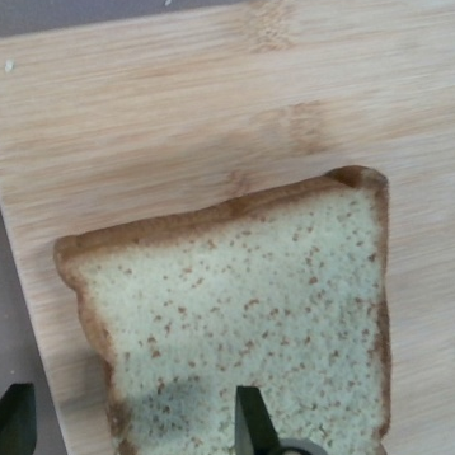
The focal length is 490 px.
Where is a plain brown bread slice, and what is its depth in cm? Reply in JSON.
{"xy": [257, 290], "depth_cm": 16.8}
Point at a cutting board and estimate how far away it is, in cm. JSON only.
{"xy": [115, 122], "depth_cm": 16.2}
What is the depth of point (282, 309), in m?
0.172
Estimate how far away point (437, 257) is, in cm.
20.4
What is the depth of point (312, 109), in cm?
17.6
